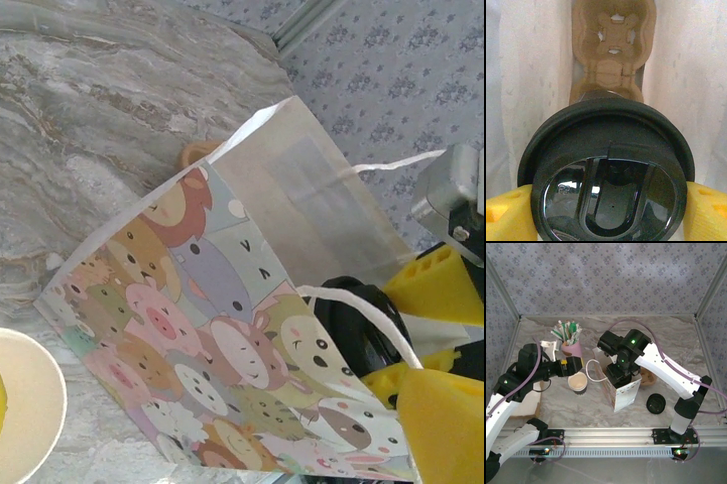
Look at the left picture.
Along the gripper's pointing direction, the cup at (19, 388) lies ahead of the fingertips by 12.0 cm.
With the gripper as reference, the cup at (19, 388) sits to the left.
